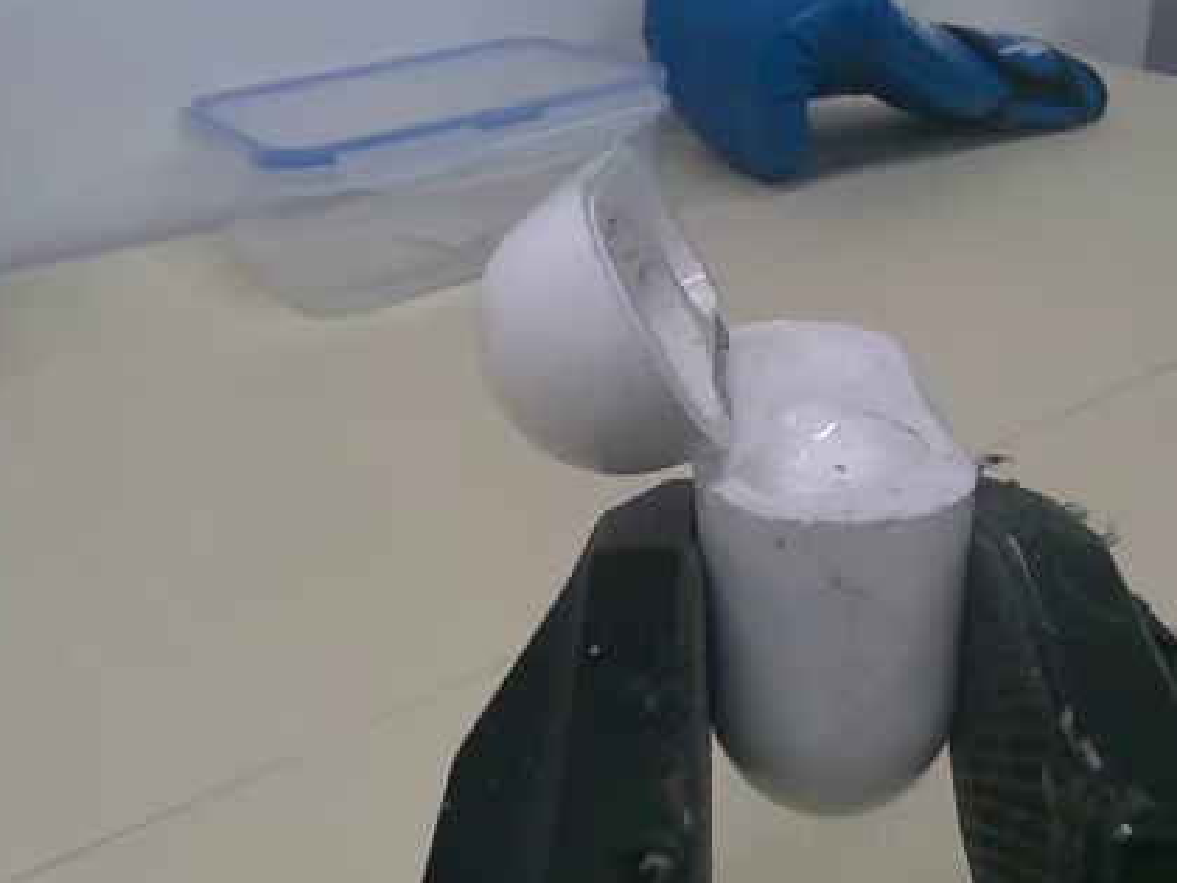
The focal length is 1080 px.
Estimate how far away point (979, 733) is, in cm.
7.5
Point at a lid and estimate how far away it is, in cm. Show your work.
Position in the image: (606, 337)
Edge pixels: (537, 207), (666, 466)
Span in pixels = √((666 − 537)² + (466 − 207)²) = 289 px
Actual span ≈ 2.1 cm
Depth = focal length × actual span ÷ span in pixels = 1080 × 2.1 ÷ 289 = 7.8 cm
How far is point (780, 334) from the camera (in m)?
0.100
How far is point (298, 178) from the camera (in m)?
0.454
